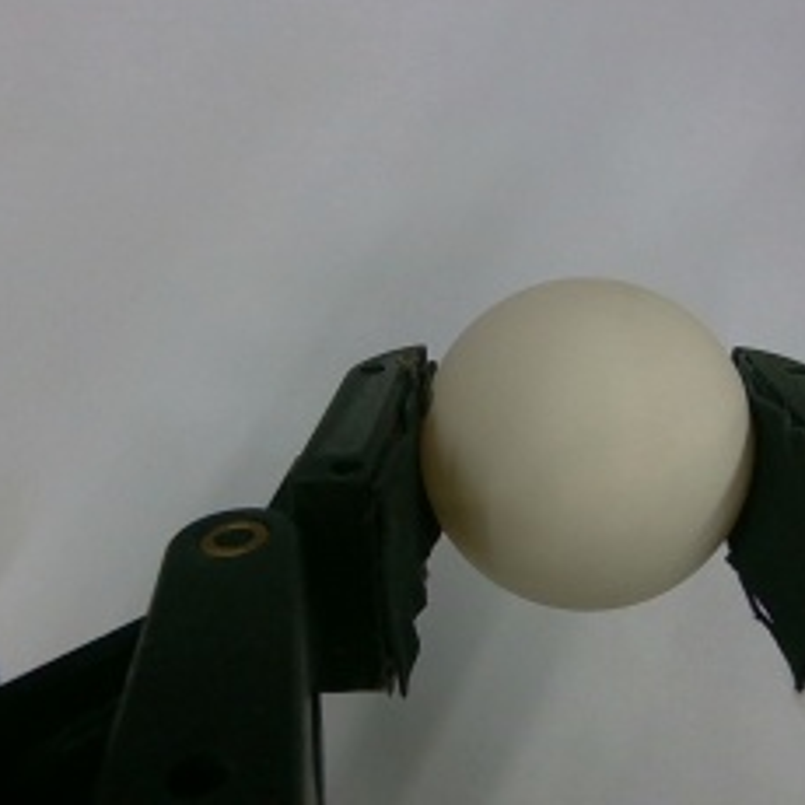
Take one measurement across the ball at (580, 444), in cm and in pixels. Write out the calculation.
Actual span ≈ 3.5 cm
Endpoints: (421, 444), (754, 444)
Apparent span = 754 - 421 = 333 px
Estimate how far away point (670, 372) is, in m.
0.075
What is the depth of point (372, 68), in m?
0.248
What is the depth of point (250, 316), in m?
0.215
